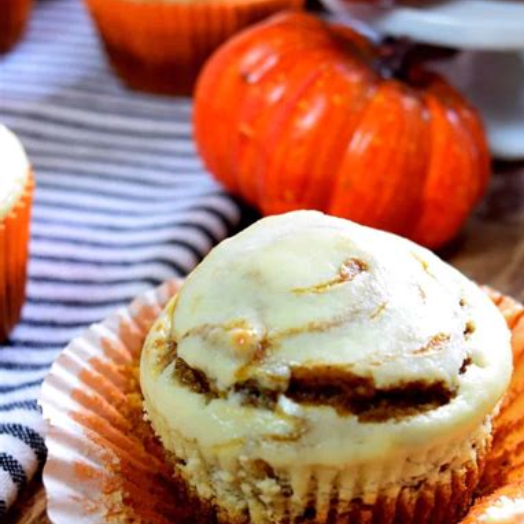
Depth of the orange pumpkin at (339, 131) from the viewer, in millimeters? 431
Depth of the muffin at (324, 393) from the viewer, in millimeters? 326
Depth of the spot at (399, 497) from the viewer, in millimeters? 334
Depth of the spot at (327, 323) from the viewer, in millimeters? 328
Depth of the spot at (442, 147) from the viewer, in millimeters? 437
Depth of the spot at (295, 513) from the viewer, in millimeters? 333
